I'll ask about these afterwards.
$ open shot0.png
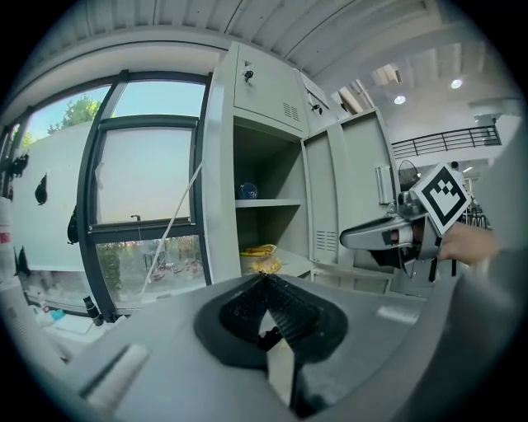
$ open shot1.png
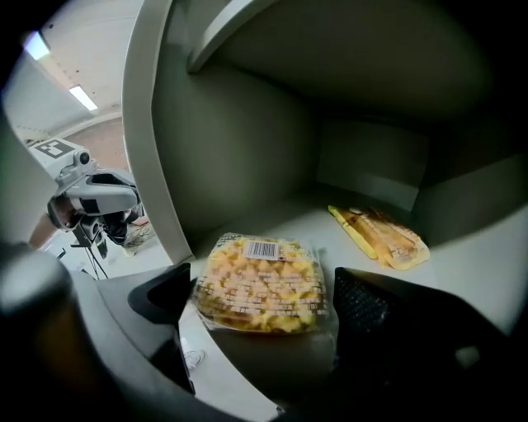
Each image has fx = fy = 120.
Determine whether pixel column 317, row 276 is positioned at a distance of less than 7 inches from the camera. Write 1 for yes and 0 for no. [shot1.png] 1
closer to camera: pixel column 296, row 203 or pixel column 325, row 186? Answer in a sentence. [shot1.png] Pixel column 296, row 203 is the nearer one.
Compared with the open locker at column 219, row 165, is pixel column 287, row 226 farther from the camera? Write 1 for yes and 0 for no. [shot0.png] 1
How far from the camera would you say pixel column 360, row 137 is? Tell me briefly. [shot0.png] 9.7 inches or so.
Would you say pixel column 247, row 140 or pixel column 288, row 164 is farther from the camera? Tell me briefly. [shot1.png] Probably pixel column 288, row 164.
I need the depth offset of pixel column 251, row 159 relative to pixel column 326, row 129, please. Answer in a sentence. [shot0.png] That's about 10.5 inches.
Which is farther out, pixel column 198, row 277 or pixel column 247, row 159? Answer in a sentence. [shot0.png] Pixel column 198, row 277 is more distant.
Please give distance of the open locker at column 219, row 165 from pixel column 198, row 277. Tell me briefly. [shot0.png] approx 49.4 inches
